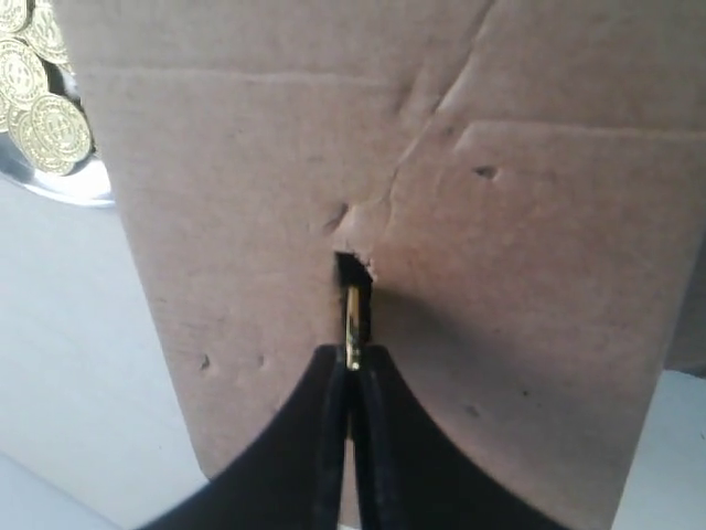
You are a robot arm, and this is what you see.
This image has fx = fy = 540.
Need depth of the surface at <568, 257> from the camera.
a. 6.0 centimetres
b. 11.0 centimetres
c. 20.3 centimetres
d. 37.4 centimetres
b

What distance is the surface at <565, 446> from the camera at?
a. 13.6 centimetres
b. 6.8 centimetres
a

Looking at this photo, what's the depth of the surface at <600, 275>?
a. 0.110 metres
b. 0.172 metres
a

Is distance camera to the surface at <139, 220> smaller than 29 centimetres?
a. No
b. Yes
b

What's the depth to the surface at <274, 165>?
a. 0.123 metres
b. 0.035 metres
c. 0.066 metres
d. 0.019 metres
a

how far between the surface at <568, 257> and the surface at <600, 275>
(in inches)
0.3 inches.

